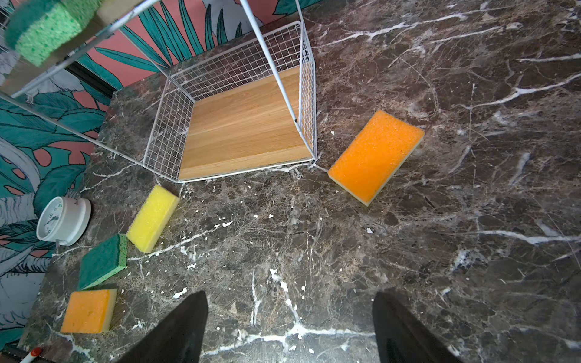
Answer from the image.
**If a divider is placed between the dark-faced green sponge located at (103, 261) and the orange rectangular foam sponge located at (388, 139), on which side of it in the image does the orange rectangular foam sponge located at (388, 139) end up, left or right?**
right

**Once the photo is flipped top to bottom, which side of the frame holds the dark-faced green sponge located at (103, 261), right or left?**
left

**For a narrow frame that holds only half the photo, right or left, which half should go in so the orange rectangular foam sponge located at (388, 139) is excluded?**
left

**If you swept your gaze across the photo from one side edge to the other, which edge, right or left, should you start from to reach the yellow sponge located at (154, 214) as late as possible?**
right

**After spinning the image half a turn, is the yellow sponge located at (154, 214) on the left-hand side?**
no

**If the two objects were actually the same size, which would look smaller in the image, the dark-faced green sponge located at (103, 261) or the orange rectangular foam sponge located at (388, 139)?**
the dark-faced green sponge

